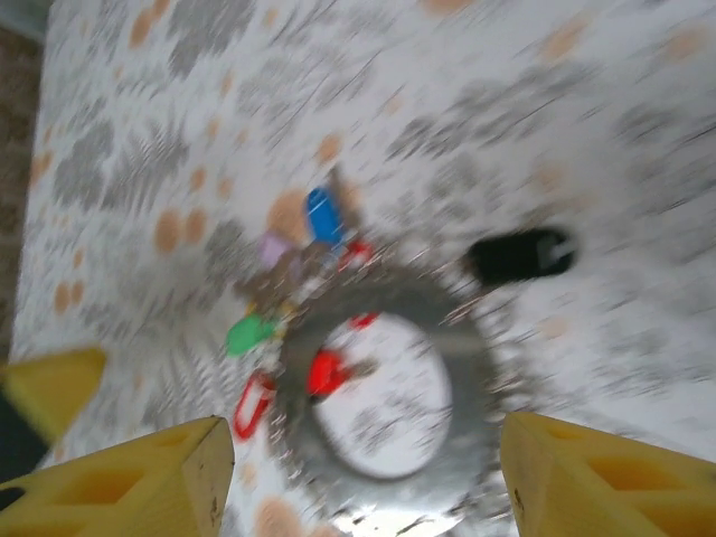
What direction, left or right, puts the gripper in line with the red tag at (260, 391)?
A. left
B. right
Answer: A.
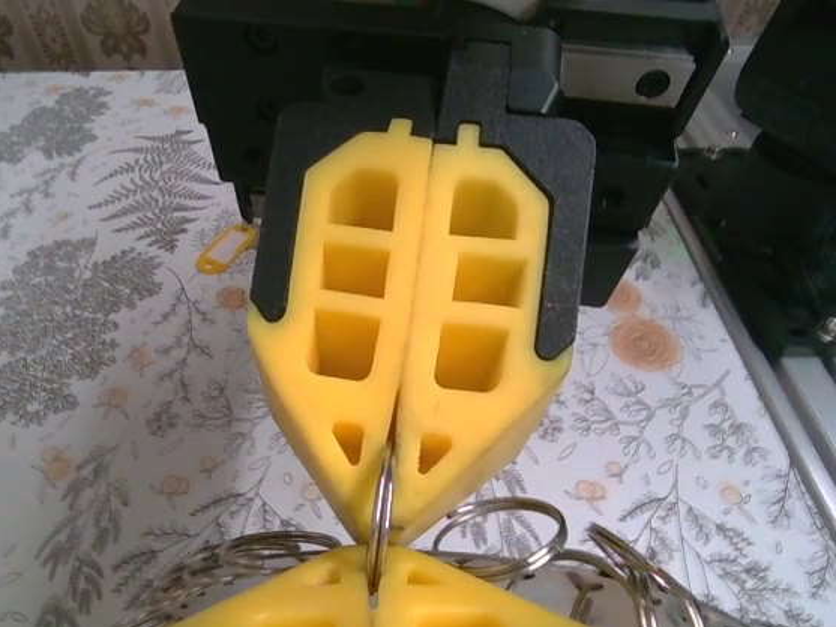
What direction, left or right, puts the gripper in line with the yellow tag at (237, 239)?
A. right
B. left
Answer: B.
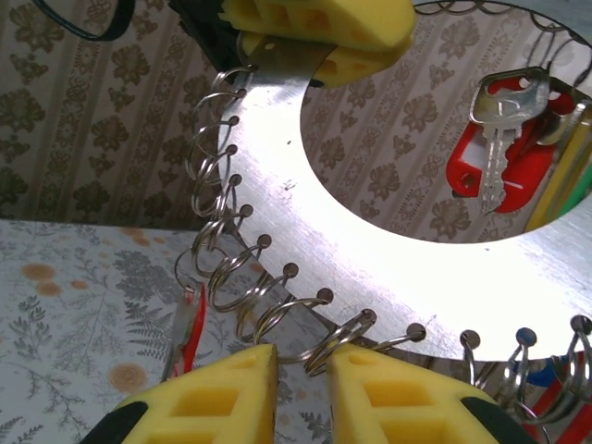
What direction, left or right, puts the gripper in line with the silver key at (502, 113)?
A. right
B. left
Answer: A.
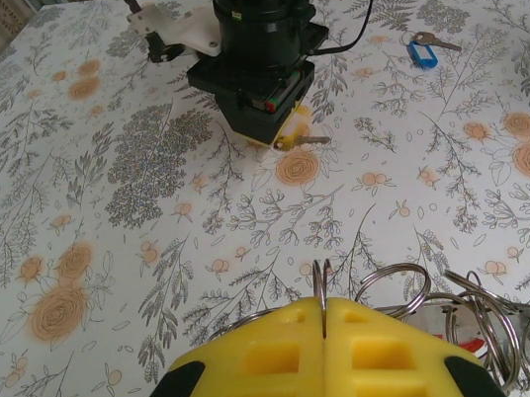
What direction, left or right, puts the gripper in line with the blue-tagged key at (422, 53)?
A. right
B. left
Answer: A.
